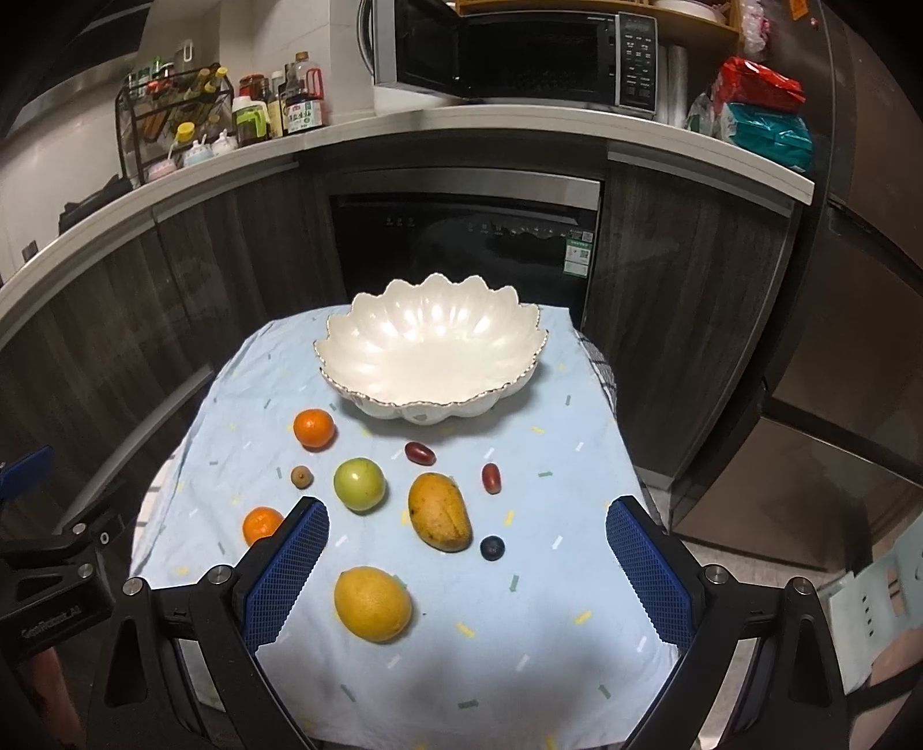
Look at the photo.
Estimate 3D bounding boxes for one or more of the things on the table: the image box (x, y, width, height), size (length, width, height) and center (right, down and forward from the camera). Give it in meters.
1. green round fruit: [333, 457, 53, 55], [0.043, 0.038, 0.040], [-0.091, 0.103, 0.304] m

